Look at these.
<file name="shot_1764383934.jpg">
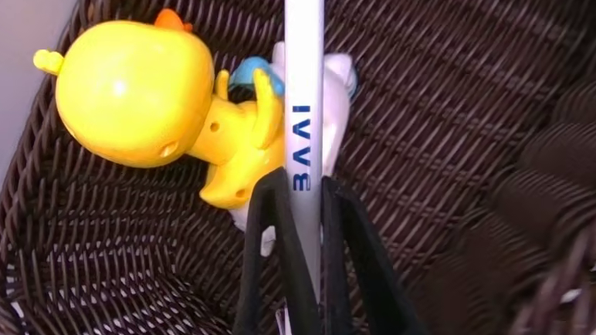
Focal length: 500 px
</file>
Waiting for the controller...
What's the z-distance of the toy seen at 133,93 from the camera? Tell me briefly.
6.4 inches from the camera.
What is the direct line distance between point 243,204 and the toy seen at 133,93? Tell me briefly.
About 2.6 inches, straight-line.
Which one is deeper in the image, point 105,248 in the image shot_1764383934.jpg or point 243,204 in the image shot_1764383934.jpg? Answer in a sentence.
Point 105,248 in the image shot_1764383934.jpg lies farther out.
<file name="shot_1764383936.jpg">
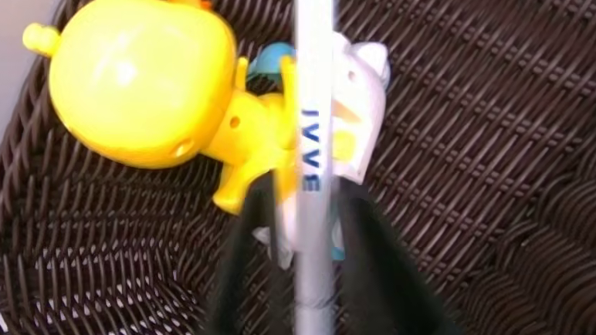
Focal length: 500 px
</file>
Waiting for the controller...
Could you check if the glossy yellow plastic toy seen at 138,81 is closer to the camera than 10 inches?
Yes
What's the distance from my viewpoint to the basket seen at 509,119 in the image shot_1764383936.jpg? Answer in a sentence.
The basket seen at 509,119 in the image shot_1764383936.jpg sits about 8.0 inches away.
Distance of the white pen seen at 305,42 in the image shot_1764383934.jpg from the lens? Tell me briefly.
Depth: 4.6 inches.
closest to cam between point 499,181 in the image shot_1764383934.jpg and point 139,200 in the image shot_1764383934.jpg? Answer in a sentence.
I'd say point 499,181 in the image shot_1764383934.jpg.
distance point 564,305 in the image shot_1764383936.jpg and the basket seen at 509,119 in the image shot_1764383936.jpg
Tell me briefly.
About 3.3 inches, straight-line.
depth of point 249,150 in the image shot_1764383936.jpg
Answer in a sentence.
Point 249,150 in the image shot_1764383936.jpg sits about 6.9 inches away.
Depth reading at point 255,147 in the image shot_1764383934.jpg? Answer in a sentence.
The camera is 7.9 inches from point 255,147 in the image shot_1764383934.jpg.
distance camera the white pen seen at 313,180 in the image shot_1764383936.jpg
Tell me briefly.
Around 4.7 inches.
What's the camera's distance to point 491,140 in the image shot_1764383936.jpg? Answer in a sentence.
That's 8.1 inches.
